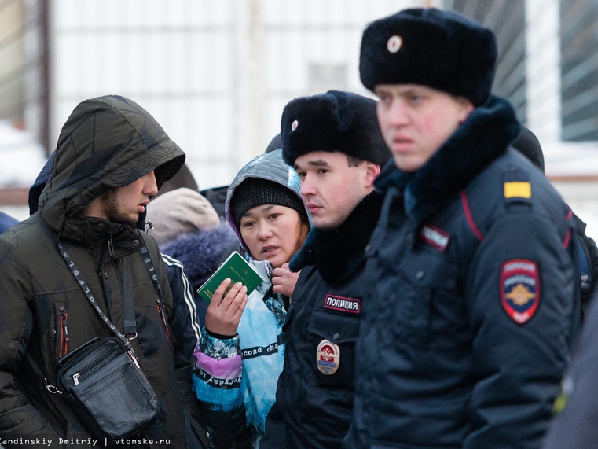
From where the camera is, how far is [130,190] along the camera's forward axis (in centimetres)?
510

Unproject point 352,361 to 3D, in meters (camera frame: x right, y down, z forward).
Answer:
(0.14, 0.35, 4.11)

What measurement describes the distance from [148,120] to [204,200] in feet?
6.47

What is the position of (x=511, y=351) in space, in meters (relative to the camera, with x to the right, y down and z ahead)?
(0.37, 0.22, 2.77)

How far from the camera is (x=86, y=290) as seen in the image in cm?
470

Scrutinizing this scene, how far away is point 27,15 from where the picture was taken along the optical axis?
12631 mm

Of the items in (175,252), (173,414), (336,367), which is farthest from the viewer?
(175,252)

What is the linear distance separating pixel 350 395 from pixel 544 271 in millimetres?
1415

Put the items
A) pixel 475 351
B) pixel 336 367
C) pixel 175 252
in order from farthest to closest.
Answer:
pixel 175 252 → pixel 336 367 → pixel 475 351

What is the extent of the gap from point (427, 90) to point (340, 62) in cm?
936

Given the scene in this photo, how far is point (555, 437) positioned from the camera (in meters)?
1.94

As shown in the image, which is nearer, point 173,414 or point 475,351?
point 475,351

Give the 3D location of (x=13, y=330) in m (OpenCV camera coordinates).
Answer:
(-0.79, 0.29, 4.42)

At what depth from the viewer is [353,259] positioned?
4.29 meters

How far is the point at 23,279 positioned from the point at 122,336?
1.25 ft

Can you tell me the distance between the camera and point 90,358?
180 inches

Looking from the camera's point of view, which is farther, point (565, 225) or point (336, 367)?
point (336, 367)

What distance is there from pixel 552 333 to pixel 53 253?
2.26 m

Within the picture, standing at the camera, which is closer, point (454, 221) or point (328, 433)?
point (454, 221)

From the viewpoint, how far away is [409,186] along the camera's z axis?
320cm

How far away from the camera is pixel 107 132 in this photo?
5.00 m

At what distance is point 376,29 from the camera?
331 cm

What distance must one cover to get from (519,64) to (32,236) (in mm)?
8365
